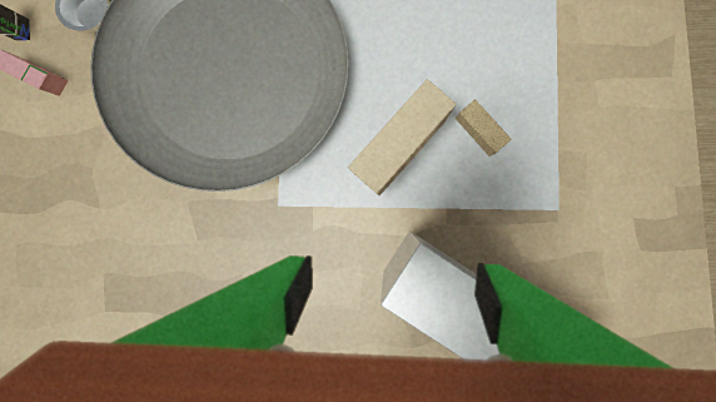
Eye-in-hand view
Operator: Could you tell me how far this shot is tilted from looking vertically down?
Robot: 5°
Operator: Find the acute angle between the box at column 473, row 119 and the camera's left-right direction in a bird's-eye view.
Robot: 49°
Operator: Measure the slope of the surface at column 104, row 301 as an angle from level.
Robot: 0°
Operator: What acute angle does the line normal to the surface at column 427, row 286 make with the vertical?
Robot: 0°
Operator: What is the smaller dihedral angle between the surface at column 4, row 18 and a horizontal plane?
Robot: 90°
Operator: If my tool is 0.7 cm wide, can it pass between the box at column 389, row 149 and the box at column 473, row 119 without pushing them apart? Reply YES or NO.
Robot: YES
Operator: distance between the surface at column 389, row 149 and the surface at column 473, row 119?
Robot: 9.9 cm
